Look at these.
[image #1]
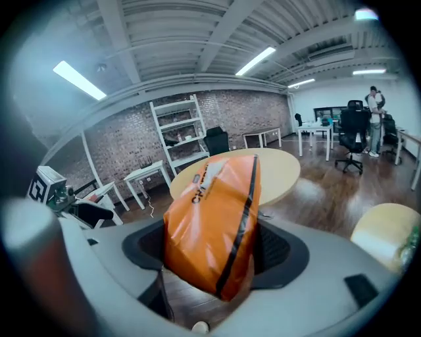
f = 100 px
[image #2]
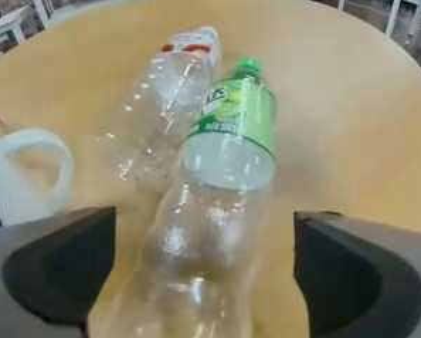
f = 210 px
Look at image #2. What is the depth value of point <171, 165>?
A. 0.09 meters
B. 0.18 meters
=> B.
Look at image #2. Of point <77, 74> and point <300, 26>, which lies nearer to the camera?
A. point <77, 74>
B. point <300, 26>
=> A.
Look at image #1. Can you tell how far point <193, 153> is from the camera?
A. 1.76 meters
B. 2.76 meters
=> B.
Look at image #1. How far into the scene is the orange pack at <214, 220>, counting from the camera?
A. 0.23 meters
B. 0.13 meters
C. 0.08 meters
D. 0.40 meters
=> C.
